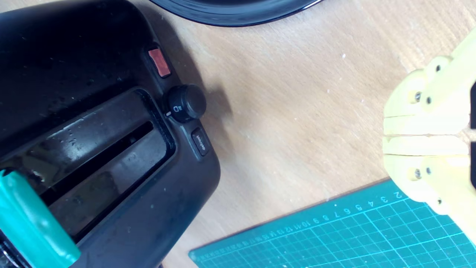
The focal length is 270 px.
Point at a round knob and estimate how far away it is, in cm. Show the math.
Location: (187, 101)
Edges: (169, 108), (205, 97)
Span in pixels = √((205 - 169)² + (108 - 97)²) = 38 px
Physical span ≈ 3.7 cm
Distance = focal length × physical span / span in pixels = 270 × 3.7 / 38 = 26.3 cm
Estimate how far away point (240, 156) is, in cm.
35.9
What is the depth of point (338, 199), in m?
0.322
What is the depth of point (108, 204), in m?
0.199
